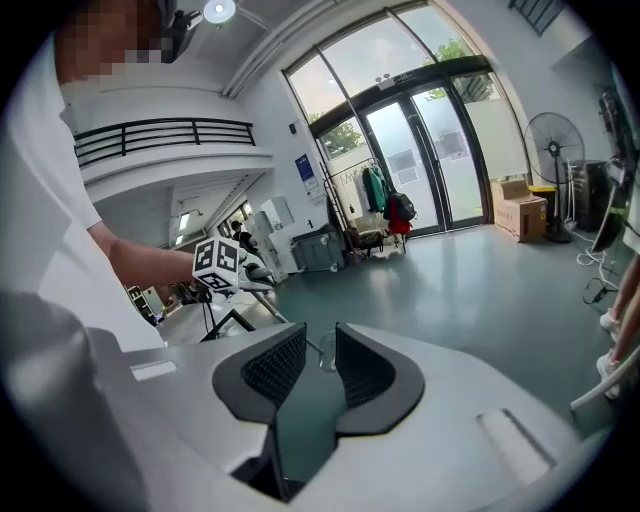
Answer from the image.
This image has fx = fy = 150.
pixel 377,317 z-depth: 47.6 in.
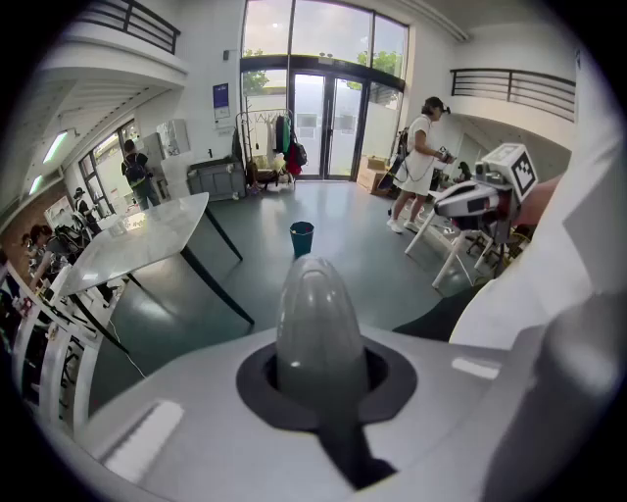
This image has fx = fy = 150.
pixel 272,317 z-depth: 37.5 in.
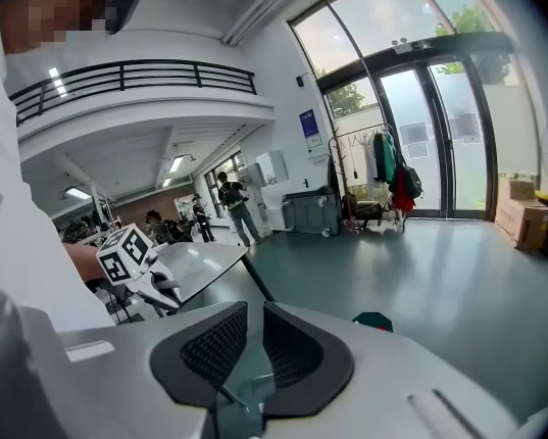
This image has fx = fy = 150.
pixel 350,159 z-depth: 89.7 in.
